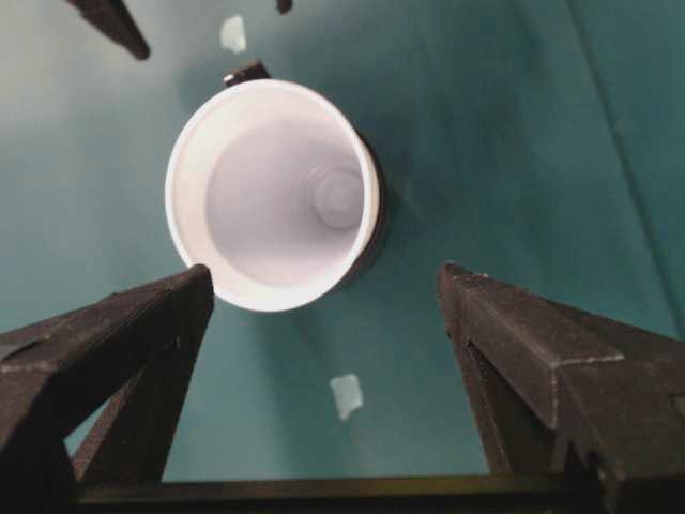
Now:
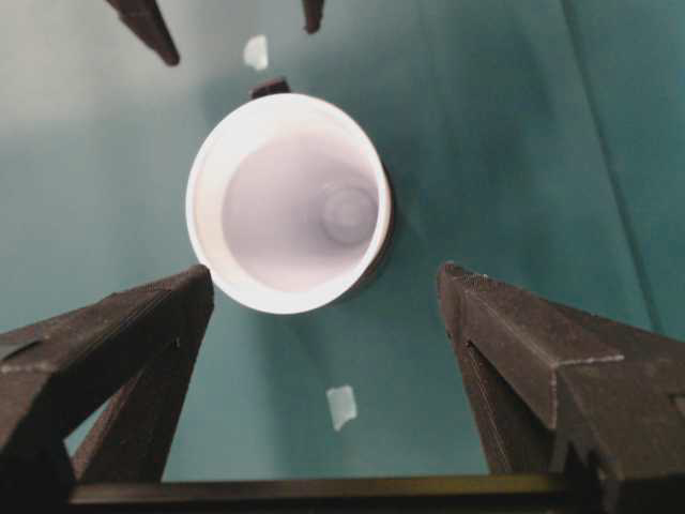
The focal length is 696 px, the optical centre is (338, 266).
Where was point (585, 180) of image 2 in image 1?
[586, 142]
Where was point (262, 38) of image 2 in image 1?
[238, 18]
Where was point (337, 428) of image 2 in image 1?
[343, 418]
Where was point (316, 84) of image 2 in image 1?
[296, 62]
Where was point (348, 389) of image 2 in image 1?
[352, 377]
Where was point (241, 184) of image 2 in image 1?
[223, 176]
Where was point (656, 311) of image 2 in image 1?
[668, 274]
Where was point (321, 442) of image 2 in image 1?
[329, 434]
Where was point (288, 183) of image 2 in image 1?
[273, 170]
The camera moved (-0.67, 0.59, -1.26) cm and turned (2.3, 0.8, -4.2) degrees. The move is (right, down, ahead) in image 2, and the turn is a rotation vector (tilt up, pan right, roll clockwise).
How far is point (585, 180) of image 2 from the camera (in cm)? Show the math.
Match in image 1: (586, 142)
Lens distortion: small
Corrected for the turn = (586, 142) rotated by (-2.3, -0.8, 4.2) degrees = (581, 189)
Shift in y = 189 - 180 = 9 px, too small to triangulate
Depth: about 33.5 cm
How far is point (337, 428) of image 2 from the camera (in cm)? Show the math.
Match in image 1: (343, 418)
Lens distortion: small
Corrected for the turn = (343, 418) rotated by (-2.3, -0.8, 4.2) degrees = (321, 447)
Shift in y = 447 - 428 = 19 px
Pixels from centre = 447 - 266 = 181 px
Depth = (focal length * move down - pixels from centre * move ahead) / shift = (696 * 0.59 - 181 * (-1.26)) / 19 = (410.64 - (-228.06)) / 19 = 638.7 / 19 = 33.6 cm
